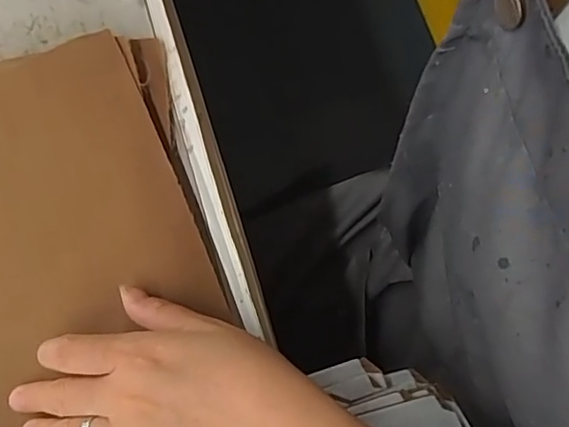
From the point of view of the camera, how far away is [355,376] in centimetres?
28.1

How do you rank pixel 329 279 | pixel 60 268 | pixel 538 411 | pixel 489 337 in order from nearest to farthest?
1. pixel 538 411
2. pixel 489 337
3. pixel 60 268
4. pixel 329 279

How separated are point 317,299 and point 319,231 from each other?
0.060 metres

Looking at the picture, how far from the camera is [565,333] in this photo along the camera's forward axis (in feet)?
0.620

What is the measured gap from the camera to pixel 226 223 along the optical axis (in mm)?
317

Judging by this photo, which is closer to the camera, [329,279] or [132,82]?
[132,82]

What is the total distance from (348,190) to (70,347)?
303 mm

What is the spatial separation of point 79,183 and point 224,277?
9.8cm

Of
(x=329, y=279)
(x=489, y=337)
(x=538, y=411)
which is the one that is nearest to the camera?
(x=538, y=411)

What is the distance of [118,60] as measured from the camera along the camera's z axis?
324 millimetres

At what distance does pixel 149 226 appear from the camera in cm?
30.3

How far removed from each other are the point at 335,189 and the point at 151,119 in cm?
22.1

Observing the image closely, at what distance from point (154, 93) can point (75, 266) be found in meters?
0.109

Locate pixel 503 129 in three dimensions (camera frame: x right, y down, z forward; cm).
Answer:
(7.9, -2.9, 21.4)

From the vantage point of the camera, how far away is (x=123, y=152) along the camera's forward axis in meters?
0.312

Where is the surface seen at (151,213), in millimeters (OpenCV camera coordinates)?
(-75, 1, 305)

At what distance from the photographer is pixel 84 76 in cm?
32.0

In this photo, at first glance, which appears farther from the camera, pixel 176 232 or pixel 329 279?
pixel 329 279

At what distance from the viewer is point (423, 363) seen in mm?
379

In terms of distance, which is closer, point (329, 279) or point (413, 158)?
point (413, 158)

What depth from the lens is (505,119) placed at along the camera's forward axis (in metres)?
0.214

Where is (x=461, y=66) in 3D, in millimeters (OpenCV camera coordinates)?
(72, -60, 245)

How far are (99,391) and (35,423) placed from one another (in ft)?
0.188
